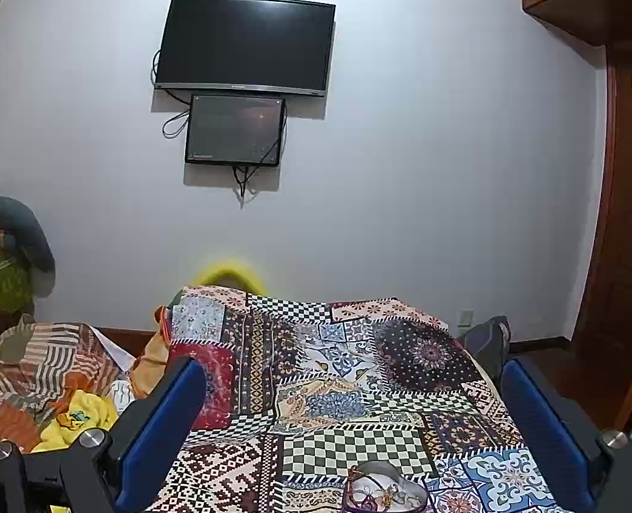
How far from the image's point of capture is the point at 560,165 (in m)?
1.765

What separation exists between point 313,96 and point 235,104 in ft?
1.094

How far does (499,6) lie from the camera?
150.1 cm

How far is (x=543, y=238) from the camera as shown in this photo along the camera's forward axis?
1859 millimetres

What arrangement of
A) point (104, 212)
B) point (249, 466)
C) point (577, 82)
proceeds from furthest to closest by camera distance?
point (577, 82) → point (104, 212) → point (249, 466)

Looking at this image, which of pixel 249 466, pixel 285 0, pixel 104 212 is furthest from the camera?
pixel 104 212

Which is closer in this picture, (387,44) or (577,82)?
(387,44)

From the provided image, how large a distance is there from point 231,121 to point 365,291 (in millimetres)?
991

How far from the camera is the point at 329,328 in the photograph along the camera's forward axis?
3.282 feet

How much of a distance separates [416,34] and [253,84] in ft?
2.686

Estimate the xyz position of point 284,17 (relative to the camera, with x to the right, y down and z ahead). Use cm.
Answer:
(-15.9, -102.3, 135.5)

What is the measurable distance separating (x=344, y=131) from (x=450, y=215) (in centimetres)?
66.1

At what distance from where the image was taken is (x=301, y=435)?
1.644 feet

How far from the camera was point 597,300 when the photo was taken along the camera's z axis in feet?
5.783

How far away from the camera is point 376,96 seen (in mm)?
1558

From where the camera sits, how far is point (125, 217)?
1522 millimetres

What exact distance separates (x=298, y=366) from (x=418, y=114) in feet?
4.337

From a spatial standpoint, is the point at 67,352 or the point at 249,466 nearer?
the point at 249,466

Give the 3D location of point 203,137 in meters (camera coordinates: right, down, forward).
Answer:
(-0.470, -0.488, 1.431)

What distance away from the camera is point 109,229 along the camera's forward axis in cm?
152.0

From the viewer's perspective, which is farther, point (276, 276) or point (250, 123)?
point (276, 276)

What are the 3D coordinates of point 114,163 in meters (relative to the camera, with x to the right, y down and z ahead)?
(-0.917, -0.413, 1.459)

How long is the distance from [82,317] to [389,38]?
2.009 meters
